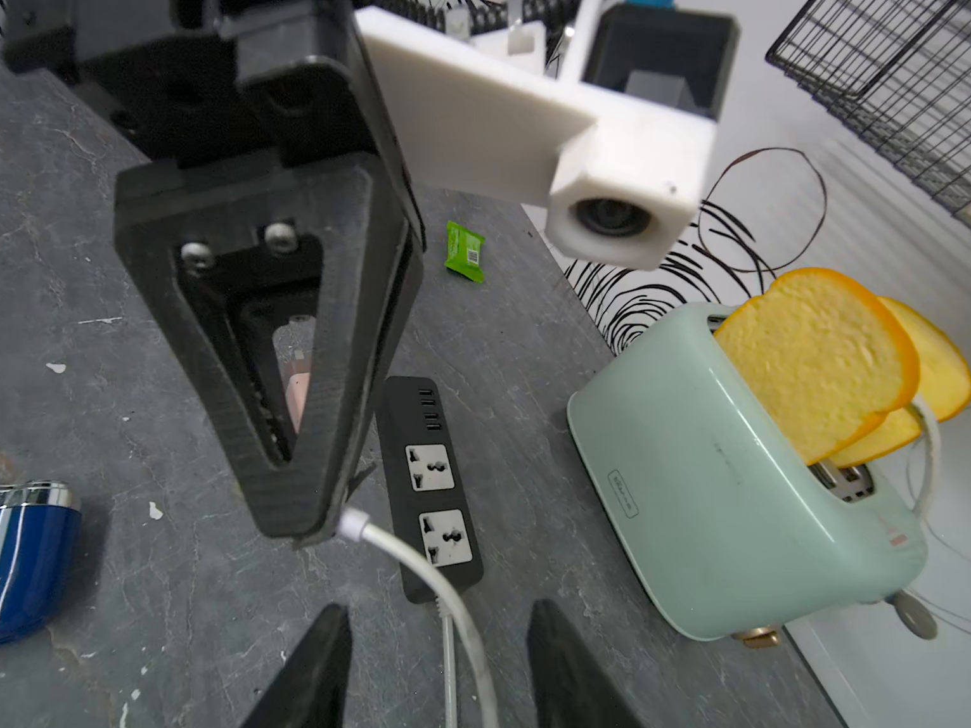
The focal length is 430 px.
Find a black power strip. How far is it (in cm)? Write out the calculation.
Position in the image: (433, 524)
Opposite edges: (388, 492), (460, 475)
Size in the image = sqrt((460 - 388)**2 + (492 - 475)**2) = 74 px
Real size ~ 5.6 cm
Distance from the camera = focal length * real size / size in the image = 430 * 5.6 / 74 = 32.5 cm
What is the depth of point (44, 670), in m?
0.206
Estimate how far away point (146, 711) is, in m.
0.213
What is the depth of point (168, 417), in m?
0.293
